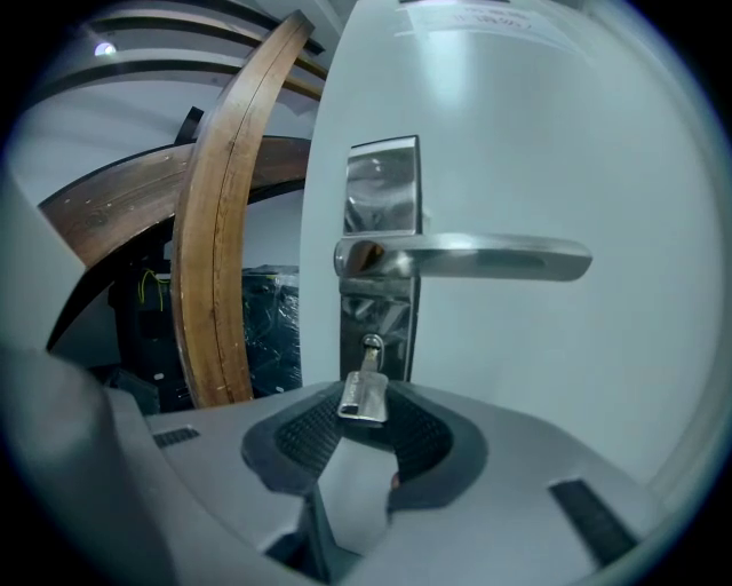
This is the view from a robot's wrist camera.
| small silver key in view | yes |
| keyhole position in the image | (372, 341) |
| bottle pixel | bottle not found |
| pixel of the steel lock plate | (383, 195) |
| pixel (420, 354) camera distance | 5.4 inches |
